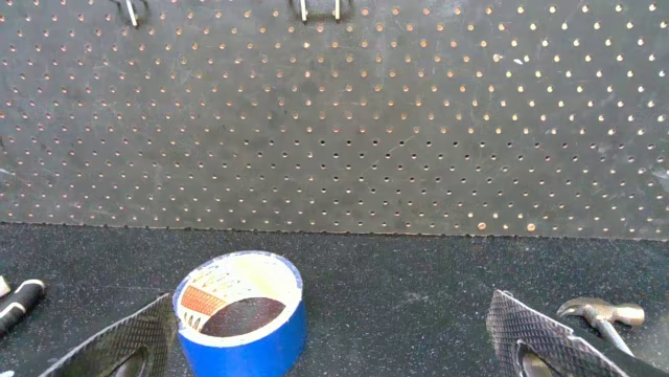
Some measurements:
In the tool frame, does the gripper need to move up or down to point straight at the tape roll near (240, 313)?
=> down
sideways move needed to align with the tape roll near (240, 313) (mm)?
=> 80 mm left
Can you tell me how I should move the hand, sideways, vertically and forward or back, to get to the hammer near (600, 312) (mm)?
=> 207 mm right, 135 mm down, 120 mm forward
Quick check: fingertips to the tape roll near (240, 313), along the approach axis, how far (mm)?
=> roughly 130 mm
